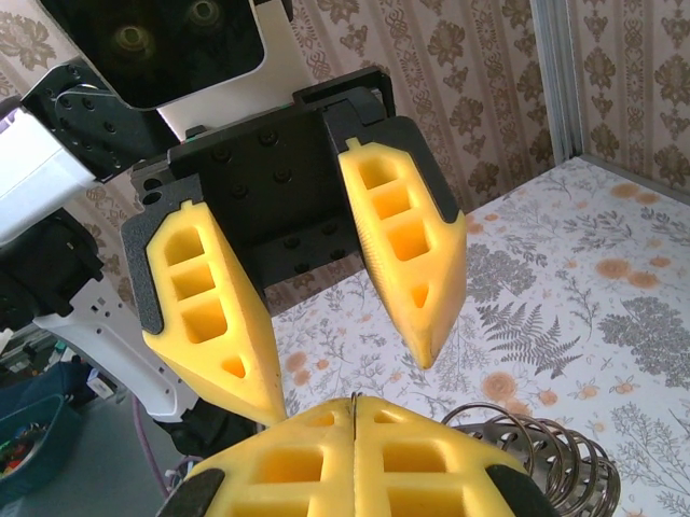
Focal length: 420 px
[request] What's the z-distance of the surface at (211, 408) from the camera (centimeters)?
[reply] 53.2cm
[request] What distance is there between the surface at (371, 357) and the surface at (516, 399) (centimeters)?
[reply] 22.1cm
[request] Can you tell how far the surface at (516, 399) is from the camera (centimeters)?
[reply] 50.0cm
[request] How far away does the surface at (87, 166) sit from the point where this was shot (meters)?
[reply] 0.246m
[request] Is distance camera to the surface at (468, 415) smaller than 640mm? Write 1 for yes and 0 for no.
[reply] 1
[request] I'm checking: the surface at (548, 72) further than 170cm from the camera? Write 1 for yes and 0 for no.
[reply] 0
